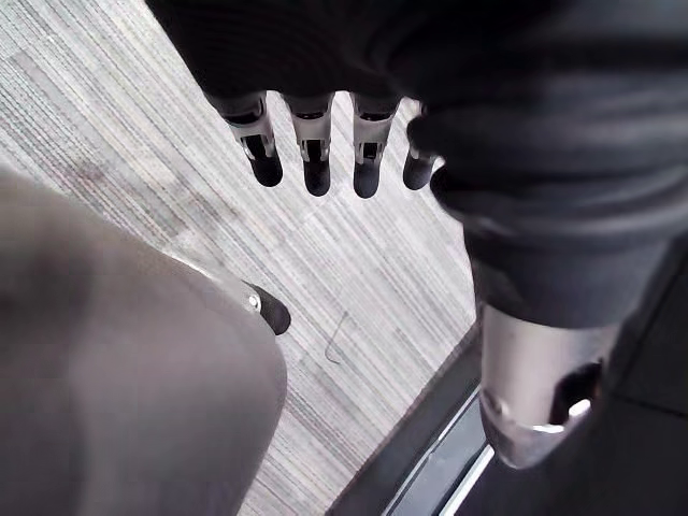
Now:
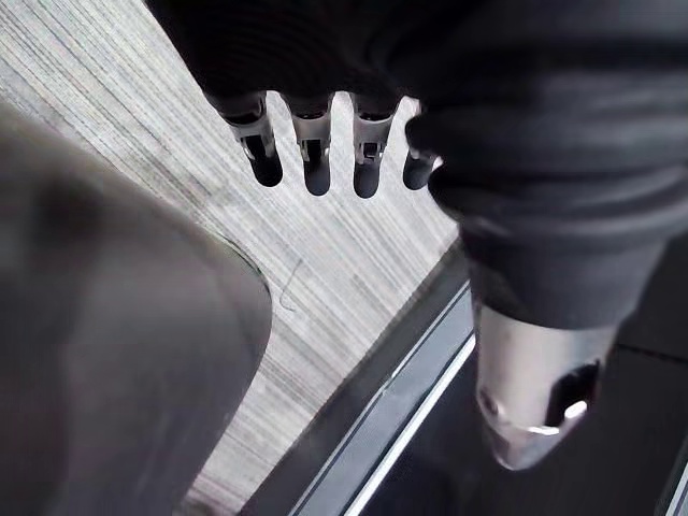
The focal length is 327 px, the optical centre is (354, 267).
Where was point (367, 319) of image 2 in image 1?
[408, 374]
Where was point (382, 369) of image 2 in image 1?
[427, 428]
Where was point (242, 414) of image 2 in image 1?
[285, 470]
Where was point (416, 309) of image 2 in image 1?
[458, 364]
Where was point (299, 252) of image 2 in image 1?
[345, 305]
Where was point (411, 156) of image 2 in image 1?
on the gripper
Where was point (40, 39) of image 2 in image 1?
[131, 116]
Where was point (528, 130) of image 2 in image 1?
on the gripper
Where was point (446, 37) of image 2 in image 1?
on the gripper
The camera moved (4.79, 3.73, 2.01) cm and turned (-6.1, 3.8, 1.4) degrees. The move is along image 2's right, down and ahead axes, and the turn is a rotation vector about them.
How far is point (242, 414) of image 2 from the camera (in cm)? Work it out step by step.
Match in image 1: (285, 470)
Lens distortion: small
Corrected for the turn = (285, 470) rotated by (6.1, -3.8, -1.4) degrees = (271, 429)
Shift in x = 271 − 242 = 29 px
Pixels from centre = 271 − 354 = -83 px
Depth = (focal length × move right − pixels from centre × move ahead) ÷ shift = (327 × 4.79 − (-83) × 2.01) ÷ 29 = (1566.33 − (-166.83)) ÷ 29 = 1733.16 ÷ 29 = 59.8 cm
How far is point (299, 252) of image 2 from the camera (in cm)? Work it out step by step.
Match in image 1: (345, 305)
Lens distortion: small
Corrected for the turn = (345, 305) rotated by (6.1, -3.8, -1.4) degrees = (324, 271)
Shift in x = 324 − 299 = 25 px
Pixels from centre = 324 − 354 = -30 px
Depth = (focal length × move right − pixels from centre × move ahead) ÷ shift = (327 × 4.79 − (-30) × 2.01) ÷ 25 = (1566.33 − (-60.3)) ÷ 25 = 1626.63 ÷ 25 = 65.1 cm
